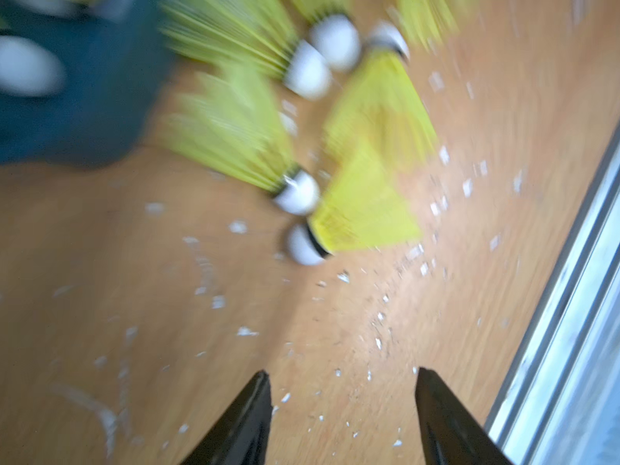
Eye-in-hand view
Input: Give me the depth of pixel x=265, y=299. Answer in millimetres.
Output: approximately 183 mm
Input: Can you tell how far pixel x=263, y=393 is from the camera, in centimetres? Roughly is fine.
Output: approximately 9 cm
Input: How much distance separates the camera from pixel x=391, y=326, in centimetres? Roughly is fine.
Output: approximately 19 cm
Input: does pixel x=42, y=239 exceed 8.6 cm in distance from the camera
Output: yes
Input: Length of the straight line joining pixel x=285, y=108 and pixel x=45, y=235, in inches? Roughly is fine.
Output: approximately 6 in
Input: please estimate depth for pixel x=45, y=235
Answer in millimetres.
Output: approximately 175 mm
